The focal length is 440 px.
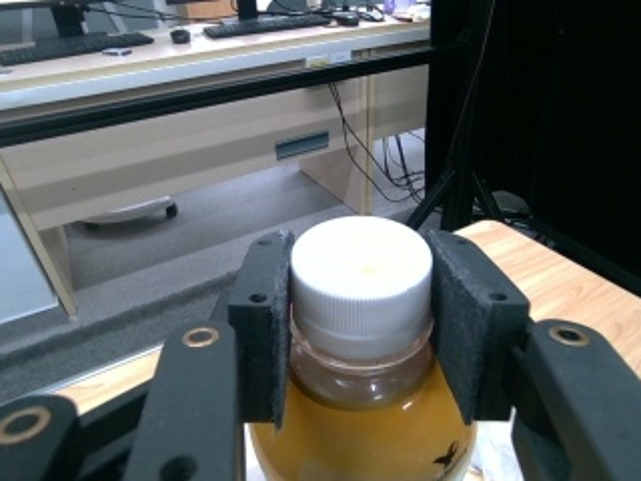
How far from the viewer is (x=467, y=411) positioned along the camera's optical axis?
0.248 ft

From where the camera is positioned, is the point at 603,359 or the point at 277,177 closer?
the point at 603,359

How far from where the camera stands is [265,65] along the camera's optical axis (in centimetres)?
131.6

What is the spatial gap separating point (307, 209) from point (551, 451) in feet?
6.141

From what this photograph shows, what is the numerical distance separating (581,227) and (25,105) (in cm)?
166.0

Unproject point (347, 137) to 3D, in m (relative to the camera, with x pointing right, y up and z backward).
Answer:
(0.101, 0.390, -1.648)

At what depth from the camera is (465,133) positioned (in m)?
1.437

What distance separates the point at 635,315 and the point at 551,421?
54.9 cm

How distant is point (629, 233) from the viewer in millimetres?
1293

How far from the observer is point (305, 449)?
0.269 feet

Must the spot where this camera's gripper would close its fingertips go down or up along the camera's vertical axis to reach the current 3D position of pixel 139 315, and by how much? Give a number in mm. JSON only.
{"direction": "down", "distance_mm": 238}

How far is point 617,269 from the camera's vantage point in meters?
1.355

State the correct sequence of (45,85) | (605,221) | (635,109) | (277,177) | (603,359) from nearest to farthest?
(603,359) < (45,85) < (635,109) < (605,221) < (277,177)

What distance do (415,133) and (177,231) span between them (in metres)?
1.115

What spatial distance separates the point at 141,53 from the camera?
4.081 feet

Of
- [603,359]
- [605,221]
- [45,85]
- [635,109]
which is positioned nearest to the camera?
[603,359]

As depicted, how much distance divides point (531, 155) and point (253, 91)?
1.050 meters

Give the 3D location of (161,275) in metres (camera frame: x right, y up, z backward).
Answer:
(-0.584, -0.129, -1.584)

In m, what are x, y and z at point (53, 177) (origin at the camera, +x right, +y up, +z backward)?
(-0.760, 0.179, -1.217)

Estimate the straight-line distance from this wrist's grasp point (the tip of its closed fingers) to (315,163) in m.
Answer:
1.996

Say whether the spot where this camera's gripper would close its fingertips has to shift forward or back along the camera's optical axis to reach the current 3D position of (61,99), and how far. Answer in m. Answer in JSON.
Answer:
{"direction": "forward", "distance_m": 0.984}

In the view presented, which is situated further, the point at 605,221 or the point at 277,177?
the point at 277,177

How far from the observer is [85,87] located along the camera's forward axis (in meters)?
1.108

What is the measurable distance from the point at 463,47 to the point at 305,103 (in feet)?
1.730

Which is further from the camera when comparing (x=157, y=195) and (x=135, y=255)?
(x=135, y=255)

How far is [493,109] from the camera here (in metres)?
1.458

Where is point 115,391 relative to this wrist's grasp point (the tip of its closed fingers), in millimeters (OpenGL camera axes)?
(-219, -148, -328)
